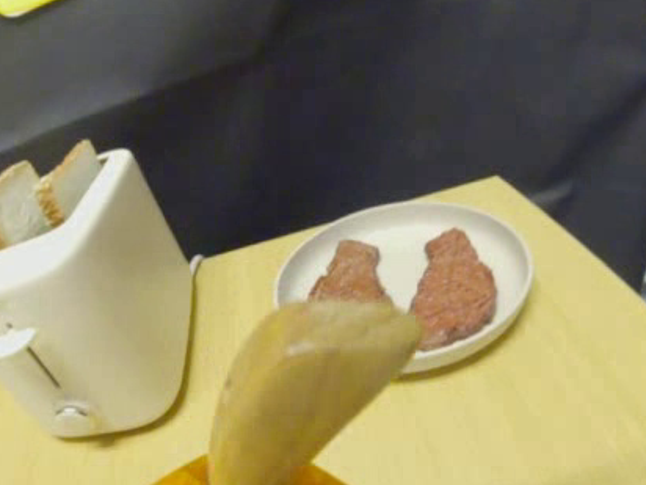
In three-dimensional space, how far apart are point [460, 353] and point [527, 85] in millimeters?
around 504 millimeters
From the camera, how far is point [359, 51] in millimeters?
around 582 millimeters
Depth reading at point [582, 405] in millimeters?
around 263 millimeters
